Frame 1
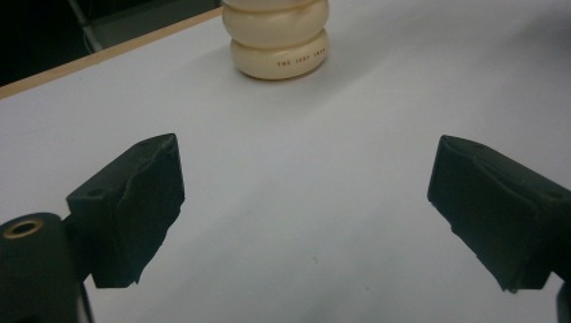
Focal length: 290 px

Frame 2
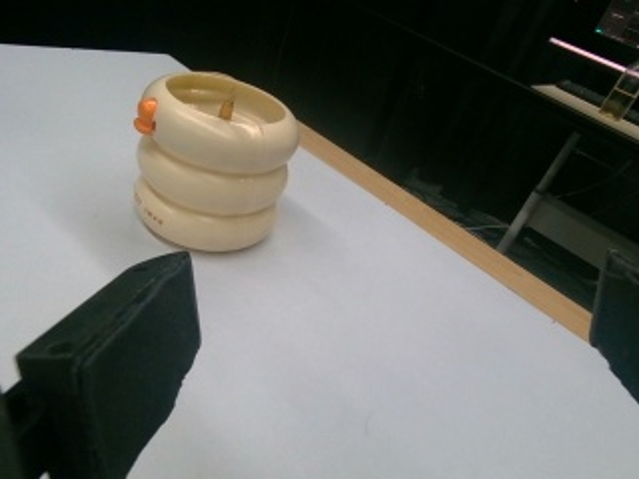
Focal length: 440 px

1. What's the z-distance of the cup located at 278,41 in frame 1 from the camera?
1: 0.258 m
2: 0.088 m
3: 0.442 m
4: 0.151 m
1
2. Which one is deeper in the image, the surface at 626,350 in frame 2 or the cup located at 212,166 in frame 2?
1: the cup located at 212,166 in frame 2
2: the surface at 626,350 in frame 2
1
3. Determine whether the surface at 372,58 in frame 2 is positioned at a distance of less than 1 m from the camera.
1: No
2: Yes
1
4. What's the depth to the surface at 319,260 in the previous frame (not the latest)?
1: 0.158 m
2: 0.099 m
1
